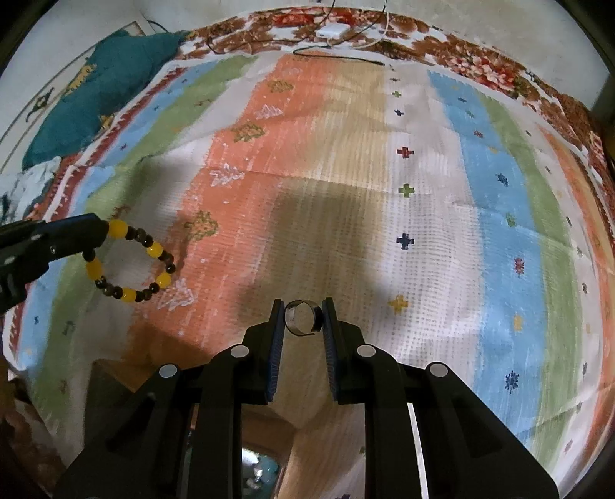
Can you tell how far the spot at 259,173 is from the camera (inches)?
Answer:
9 inches.
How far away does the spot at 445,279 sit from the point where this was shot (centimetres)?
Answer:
It's 18 centimetres away.
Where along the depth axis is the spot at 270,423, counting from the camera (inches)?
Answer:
Maybe 5 inches.
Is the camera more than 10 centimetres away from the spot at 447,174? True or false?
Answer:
True
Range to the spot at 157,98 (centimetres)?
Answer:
Its depth is about 37 centimetres.
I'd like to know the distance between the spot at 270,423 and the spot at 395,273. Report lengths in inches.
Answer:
6 inches or so.
